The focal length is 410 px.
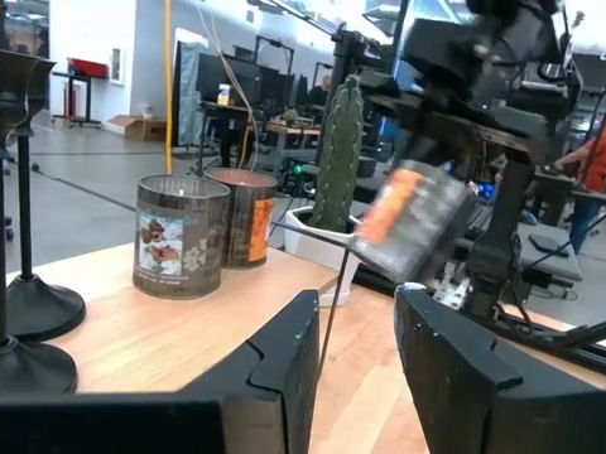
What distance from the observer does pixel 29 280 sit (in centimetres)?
28.2

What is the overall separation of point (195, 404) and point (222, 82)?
4841 millimetres

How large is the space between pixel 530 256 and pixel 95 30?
19.719 feet

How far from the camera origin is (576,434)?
0.04 m

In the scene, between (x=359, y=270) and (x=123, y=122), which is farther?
(x=123, y=122)

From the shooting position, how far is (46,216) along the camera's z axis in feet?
9.75

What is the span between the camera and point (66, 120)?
5.79 meters

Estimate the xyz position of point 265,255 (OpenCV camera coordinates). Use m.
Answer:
(-0.040, 0.031, 0.449)

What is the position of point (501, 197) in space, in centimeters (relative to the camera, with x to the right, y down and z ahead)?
(32.7, -4.9, 65.9)

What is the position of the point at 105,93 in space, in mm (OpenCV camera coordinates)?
(-2673, -1804, 5617)

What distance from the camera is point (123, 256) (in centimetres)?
40.2

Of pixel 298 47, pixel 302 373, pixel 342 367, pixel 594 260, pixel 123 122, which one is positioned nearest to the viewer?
pixel 302 373

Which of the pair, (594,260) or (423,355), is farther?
(594,260)

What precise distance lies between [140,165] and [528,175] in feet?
15.70

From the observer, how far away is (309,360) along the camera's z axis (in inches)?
3.21

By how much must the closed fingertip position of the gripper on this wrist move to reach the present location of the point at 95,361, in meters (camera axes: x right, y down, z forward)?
(-0.141, 0.063, 0.144)

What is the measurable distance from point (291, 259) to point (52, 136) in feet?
19.19

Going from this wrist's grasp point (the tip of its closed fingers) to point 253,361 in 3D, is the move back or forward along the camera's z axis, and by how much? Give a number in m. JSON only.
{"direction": "back", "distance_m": 0.042}

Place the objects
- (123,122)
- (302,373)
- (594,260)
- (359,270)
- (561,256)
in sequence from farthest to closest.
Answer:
(123,122) > (594,260) > (561,256) > (359,270) > (302,373)

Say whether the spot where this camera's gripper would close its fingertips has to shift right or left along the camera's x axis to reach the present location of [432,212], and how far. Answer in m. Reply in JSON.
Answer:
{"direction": "right", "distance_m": 0.085}

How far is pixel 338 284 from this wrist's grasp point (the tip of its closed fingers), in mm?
360

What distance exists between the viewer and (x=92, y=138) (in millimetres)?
5541

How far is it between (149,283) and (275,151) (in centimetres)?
450.3

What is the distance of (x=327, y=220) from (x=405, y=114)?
33.2cm

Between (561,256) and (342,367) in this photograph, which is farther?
(561,256)

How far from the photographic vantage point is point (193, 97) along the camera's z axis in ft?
15.35

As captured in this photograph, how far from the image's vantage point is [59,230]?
9.069ft
